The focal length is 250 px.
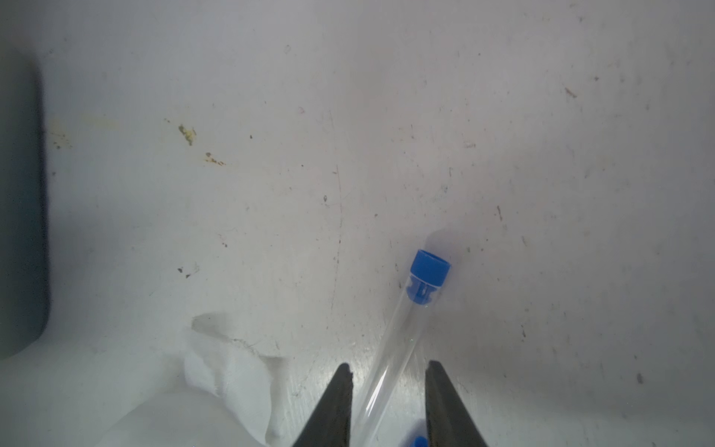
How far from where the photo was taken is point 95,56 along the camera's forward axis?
0.569 ft

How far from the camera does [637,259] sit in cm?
9.7

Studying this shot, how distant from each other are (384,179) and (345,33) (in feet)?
0.240

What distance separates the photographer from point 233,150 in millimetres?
144

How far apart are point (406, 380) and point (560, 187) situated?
0.104 m

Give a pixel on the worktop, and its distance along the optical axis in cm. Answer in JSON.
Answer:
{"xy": [542, 154], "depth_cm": 10.5}

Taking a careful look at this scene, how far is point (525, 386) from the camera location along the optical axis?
0.107 m

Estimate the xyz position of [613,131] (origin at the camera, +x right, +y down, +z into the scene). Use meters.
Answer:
(0.095, -0.038, 0.098)

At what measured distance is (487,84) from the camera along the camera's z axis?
4.33 inches

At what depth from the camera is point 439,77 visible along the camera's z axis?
0.115m

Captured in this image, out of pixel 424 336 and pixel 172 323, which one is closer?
pixel 424 336

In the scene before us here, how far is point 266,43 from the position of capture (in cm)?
13.8

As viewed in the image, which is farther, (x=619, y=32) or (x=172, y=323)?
(x=172, y=323)

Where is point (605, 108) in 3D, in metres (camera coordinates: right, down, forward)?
(0.093, -0.046, 0.099)

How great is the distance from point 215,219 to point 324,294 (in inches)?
3.15

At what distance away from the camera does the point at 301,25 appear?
13.3cm

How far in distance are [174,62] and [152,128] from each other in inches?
1.61
